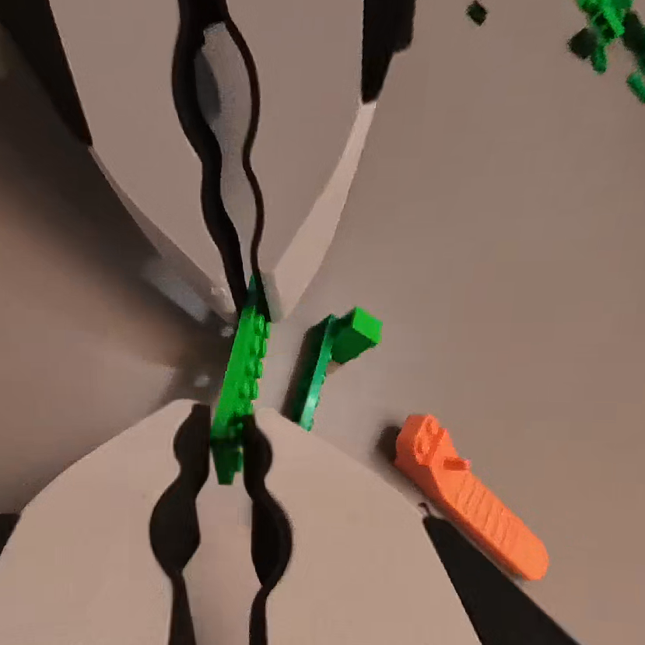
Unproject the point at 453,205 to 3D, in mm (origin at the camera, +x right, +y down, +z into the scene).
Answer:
(47, -41, 267)

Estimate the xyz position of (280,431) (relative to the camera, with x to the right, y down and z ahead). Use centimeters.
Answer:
(-0.8, 2.0, 11.3)

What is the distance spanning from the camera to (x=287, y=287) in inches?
6.32

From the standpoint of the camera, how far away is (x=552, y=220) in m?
0.30

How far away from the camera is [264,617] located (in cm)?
7.2

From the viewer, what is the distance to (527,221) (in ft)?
0.96

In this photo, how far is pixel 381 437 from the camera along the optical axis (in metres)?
0.20

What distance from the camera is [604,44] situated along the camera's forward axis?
0.39 meters

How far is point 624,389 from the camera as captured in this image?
0.953 ft

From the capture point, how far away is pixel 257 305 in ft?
0.55

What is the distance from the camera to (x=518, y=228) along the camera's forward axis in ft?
0.95

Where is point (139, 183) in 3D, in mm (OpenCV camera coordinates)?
(-42, -30, 147)
